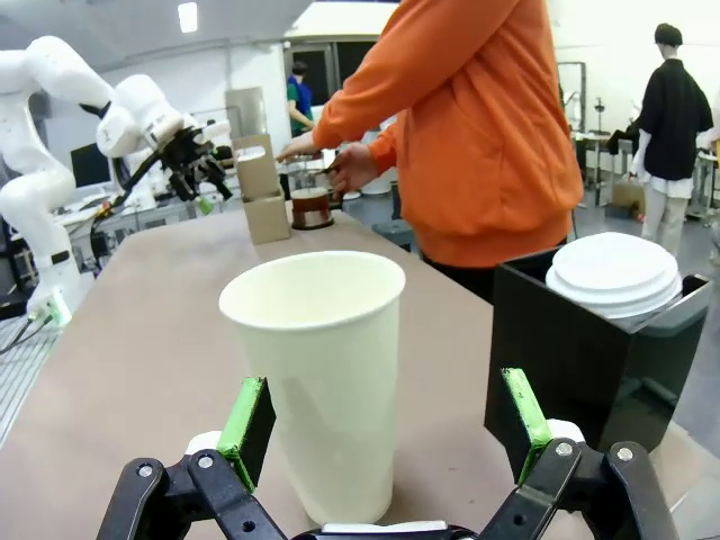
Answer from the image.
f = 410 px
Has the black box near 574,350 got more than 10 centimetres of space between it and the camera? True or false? True
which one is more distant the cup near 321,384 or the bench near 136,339 The bench
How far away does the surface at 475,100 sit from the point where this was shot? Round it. 56 centimetres
